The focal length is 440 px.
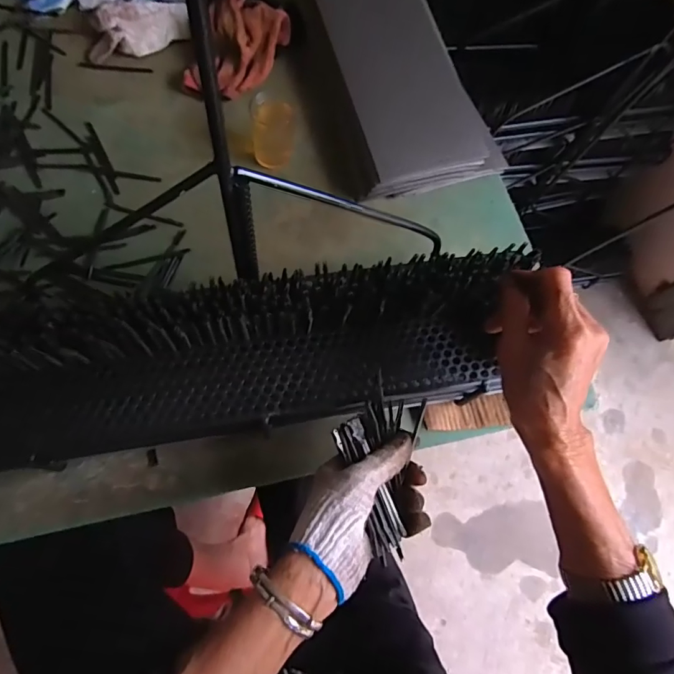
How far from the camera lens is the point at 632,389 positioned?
1.273 metres

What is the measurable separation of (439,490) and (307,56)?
0.945 meters

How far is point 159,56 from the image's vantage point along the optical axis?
0.662m

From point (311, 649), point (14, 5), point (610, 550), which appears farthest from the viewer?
point (14, 5)

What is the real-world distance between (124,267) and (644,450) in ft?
4.261

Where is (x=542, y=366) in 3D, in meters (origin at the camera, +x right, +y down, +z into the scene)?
(0.145, 0.021, 0.326)

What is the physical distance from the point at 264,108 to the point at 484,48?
589 mm

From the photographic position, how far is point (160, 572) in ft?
2.133

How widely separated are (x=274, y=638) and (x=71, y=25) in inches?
32.97

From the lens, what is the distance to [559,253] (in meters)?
1.391

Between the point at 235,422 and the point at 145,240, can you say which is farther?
the point at 145,240

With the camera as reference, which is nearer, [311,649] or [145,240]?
[311,649]

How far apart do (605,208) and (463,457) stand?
2.654 feet

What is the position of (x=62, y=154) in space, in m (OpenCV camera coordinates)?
(-0.374, -0.248, 0.578)

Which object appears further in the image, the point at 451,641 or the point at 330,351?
the point at 451,641

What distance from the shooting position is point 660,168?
3.744 ft

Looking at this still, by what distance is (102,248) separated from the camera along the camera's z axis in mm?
541

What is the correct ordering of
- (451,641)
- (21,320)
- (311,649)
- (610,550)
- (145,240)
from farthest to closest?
1. (451,641)
2. (145,240)
3. (311,649)
4. (21,320)
5. (610,550)

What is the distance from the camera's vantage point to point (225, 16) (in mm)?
594

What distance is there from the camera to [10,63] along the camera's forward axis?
0.613 metres

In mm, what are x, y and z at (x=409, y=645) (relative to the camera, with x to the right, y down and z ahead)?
(71, 307, 449)

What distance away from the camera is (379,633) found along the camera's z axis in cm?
44.1

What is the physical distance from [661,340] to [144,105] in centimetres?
138.6
